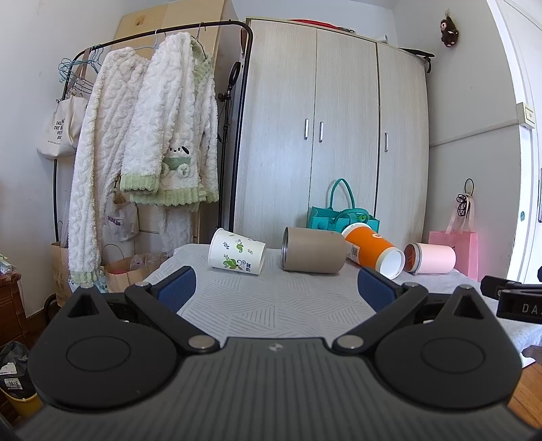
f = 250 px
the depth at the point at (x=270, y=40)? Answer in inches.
I'd say 41.7 inches.
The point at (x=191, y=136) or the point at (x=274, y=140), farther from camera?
The point at (x=274, y=140), it's more distant.
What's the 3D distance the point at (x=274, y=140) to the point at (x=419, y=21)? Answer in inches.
56.0 inches
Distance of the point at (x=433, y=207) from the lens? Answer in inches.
47.4 inches.
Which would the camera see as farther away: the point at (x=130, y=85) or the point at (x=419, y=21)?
That would be the point at (x=419, y=21).
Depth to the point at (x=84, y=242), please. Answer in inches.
Around 26.9 inches.
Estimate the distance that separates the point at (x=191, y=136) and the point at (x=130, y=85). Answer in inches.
Looks like 14.3 inches.
